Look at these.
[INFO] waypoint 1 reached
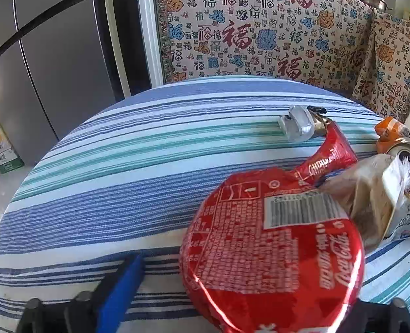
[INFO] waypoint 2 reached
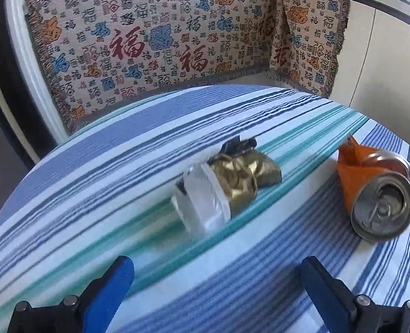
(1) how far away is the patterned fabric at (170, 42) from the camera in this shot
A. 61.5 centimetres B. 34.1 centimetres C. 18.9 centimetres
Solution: A
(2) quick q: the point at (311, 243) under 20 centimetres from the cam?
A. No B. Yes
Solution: B
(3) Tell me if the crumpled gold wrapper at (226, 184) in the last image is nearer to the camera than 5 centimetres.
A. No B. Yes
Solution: A
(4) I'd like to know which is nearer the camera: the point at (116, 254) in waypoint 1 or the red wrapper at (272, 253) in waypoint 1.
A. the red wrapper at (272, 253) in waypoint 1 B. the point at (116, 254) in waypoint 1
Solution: A
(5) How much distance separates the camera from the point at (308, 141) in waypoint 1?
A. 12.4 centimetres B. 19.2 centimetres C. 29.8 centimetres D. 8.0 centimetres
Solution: B
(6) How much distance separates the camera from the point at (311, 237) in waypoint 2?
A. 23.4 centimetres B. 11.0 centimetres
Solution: B
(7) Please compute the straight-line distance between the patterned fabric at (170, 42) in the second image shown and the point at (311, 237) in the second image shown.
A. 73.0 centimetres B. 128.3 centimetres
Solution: A
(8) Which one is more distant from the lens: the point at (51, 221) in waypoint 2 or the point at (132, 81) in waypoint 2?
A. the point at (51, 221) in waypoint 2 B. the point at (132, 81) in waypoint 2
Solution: B
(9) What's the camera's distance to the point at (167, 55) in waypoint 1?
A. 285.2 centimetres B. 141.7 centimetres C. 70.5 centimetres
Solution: C
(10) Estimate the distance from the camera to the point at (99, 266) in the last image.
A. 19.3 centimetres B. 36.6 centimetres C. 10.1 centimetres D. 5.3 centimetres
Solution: C
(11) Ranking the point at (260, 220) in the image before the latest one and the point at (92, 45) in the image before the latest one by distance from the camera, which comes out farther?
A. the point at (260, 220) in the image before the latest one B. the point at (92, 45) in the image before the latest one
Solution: B
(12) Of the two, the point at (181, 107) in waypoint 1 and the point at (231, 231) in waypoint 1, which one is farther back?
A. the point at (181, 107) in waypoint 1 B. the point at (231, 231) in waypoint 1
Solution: A
